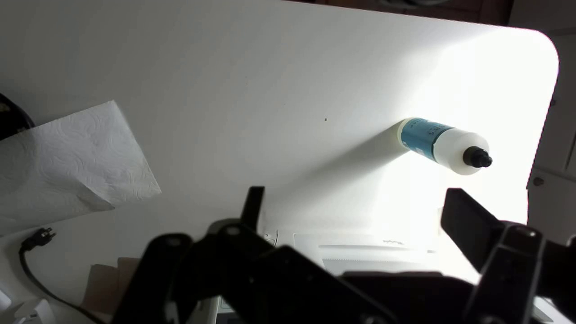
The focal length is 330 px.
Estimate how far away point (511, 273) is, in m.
0.09
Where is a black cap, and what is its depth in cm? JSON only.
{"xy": [477, 158], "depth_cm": 43.2}
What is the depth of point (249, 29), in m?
0.54
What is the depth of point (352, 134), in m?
0.61
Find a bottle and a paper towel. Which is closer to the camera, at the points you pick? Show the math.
Bottle: at (452, 146), depth ~ 45.4 cm
Paper towel: at (74, 169), depth ~ 56.1 cm
Depths: 45.4 < 56.1
Closer: bottle
